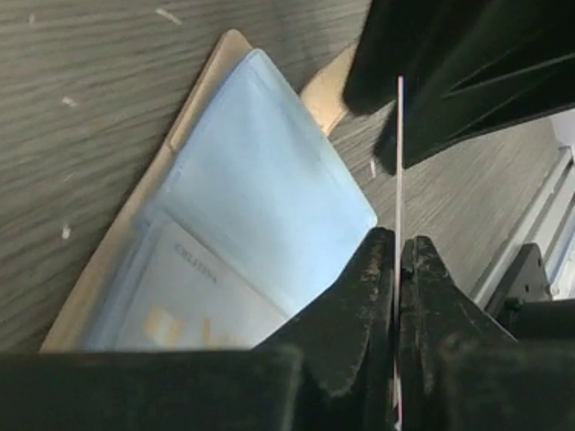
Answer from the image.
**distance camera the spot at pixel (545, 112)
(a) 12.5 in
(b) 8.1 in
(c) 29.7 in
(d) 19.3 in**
b

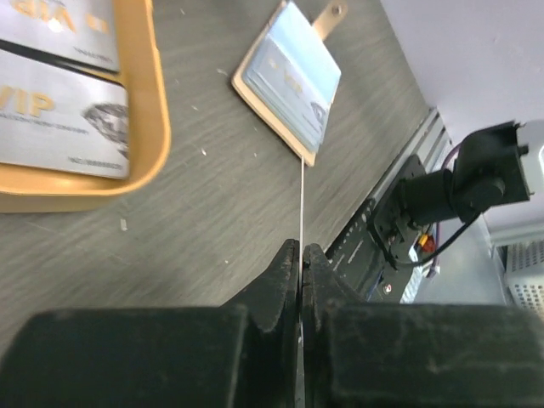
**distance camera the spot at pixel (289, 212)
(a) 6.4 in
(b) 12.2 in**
b

